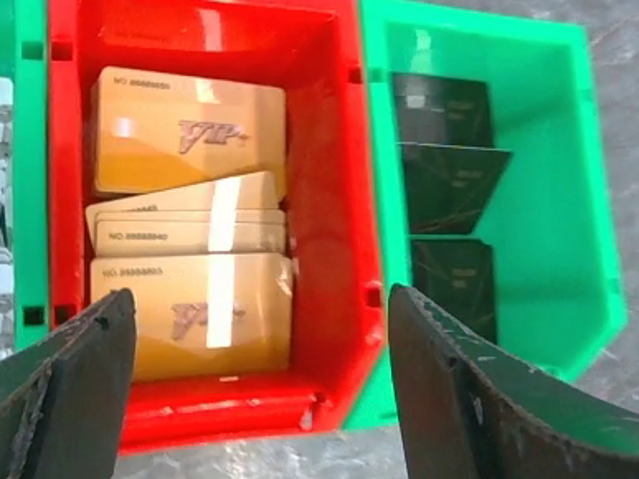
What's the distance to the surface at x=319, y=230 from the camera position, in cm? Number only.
28
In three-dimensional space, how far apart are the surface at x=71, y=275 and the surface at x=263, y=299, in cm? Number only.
10
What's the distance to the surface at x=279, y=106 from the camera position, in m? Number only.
0.31
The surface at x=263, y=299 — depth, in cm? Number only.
29
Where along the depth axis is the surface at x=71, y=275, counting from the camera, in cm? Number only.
21
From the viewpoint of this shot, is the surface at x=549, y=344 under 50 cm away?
yes
